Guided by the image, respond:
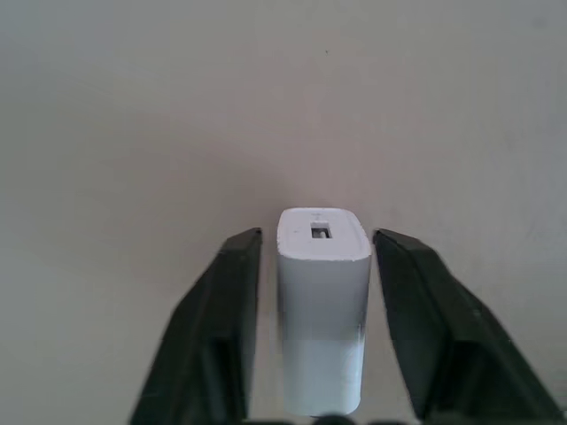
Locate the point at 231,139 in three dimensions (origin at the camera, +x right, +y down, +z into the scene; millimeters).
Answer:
(-16, -23, 109)

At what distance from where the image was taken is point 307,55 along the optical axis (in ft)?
0.34

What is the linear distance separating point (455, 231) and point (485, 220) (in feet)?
0.03

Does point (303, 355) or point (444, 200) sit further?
point (444, 200)

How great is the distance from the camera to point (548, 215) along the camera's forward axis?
11.6 centimetres

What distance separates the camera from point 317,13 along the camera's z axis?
0.10 m

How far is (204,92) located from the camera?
106mm

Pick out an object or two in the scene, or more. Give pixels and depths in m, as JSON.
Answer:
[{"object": "worktop", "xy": [265, 105], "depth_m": 0.107}, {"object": "white charger", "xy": [324, 301], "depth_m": 0.087}]

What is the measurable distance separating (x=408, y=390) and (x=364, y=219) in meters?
0.05

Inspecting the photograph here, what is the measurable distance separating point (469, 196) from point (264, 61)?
7.8 centimetres

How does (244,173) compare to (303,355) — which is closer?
(303,355)

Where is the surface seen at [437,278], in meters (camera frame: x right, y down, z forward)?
(0.032, 0.014, 0.073)

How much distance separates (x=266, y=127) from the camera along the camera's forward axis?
0.11m

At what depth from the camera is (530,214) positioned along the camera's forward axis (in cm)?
11.6

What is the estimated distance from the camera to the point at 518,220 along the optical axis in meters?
0.12

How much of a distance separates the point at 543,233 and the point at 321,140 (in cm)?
8.2

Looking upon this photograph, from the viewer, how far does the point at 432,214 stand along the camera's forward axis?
4.54 inches
